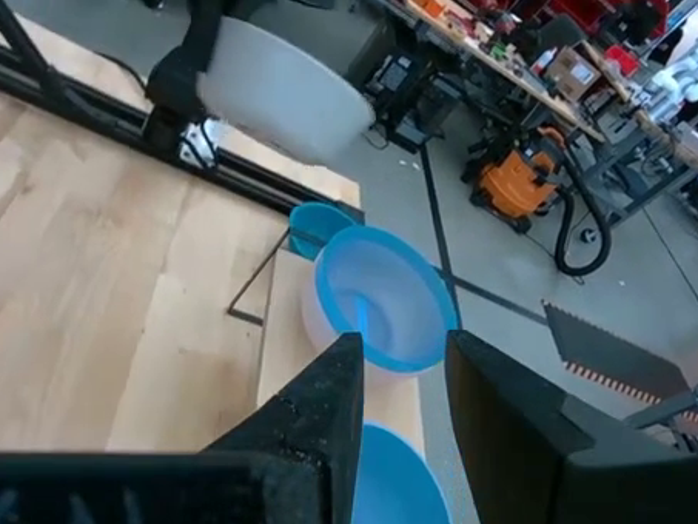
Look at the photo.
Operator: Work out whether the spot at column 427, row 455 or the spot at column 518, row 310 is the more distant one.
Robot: the spot at column 518, row 310
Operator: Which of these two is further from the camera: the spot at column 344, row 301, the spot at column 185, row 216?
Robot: the spot at column 185, row 216
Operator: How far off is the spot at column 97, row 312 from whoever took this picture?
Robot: 57.9 centimetres
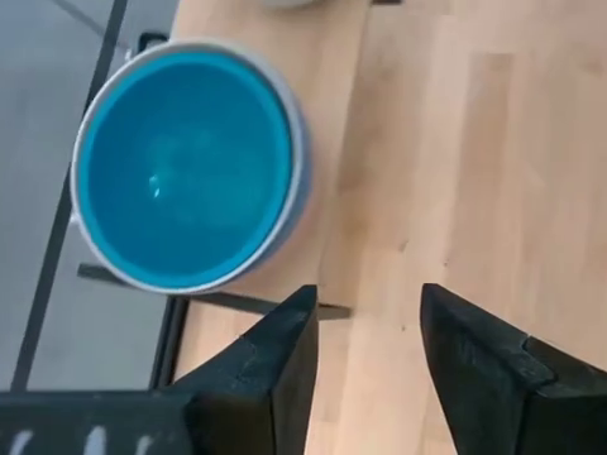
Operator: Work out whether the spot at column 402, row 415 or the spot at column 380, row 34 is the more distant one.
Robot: the spot at column 380, row 34
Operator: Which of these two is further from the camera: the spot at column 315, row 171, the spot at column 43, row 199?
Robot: the spot at column 43, row 199
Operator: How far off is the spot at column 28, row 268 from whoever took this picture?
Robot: 170.1 centimetres
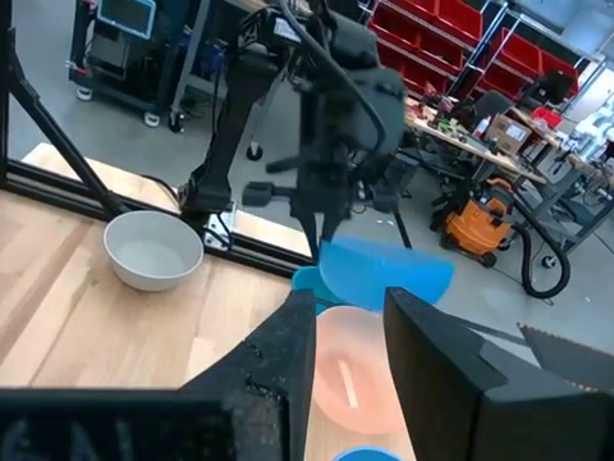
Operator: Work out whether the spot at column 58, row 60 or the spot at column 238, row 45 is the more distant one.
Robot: the spot at column 58, row 60
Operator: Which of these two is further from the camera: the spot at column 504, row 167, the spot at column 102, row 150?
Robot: the spot at column 504, row 167
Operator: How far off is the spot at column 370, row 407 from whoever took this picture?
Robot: 54.7 centimetres
